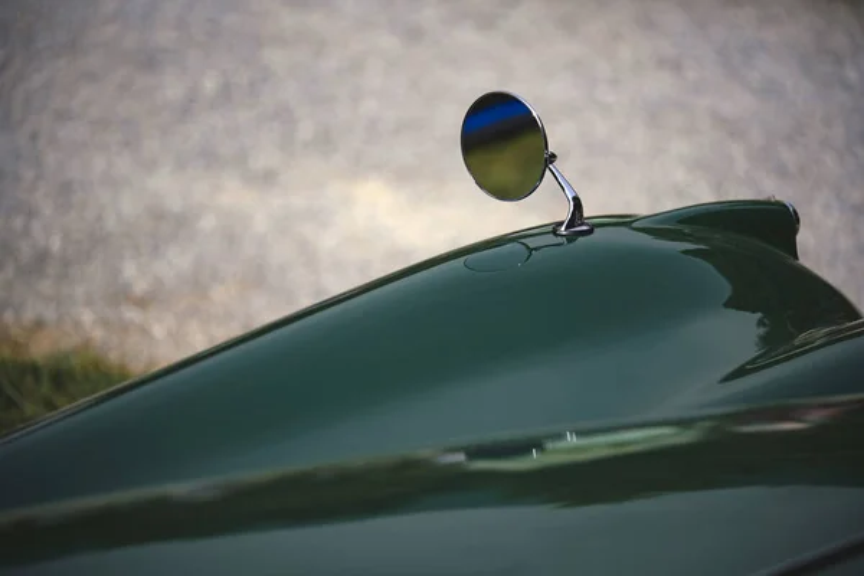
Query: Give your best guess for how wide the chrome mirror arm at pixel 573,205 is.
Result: 0.04 m
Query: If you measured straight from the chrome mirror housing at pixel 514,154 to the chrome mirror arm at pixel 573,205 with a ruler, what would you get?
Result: 0.08 m
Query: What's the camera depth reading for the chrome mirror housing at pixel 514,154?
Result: 1.47 m
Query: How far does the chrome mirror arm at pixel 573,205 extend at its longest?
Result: 0.09 m
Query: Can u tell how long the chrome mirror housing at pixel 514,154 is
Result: 0.17 m
